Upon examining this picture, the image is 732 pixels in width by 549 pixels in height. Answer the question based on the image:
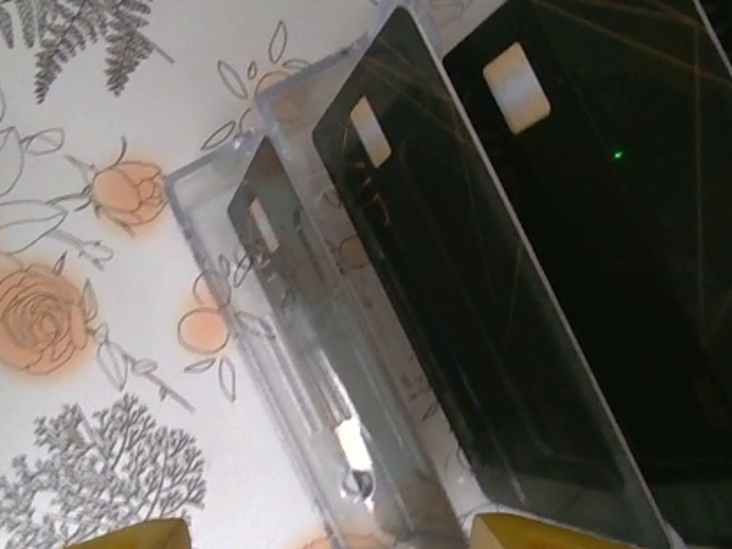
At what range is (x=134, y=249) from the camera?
0.167m

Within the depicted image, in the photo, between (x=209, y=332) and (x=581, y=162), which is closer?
(x=581, y=162)

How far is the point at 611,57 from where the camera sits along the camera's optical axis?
0.087m

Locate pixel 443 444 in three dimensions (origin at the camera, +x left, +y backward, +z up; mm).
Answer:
(-18, -167, -41)

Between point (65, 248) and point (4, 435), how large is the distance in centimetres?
4.9

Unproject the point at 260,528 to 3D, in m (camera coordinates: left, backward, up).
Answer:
(0.026, -0.166, -0.063)

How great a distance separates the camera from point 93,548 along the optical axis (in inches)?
3.09

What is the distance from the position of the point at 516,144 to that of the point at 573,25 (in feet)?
0.062

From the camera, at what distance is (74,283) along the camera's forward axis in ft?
0.545

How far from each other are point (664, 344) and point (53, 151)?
0.473 ft

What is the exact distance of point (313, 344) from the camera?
6.61 inches

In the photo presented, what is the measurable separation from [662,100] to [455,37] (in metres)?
0.033

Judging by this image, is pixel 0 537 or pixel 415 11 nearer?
pixel 415 11

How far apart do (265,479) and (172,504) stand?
24mm

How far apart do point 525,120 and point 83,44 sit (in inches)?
4.76

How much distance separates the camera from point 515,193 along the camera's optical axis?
107 mm

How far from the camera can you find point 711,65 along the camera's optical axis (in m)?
0.079

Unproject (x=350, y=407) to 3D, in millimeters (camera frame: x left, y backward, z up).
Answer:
(4, -168, -33)

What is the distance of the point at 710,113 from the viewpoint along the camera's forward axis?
81 millimetres

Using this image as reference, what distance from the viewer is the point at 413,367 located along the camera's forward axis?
0.166 meters
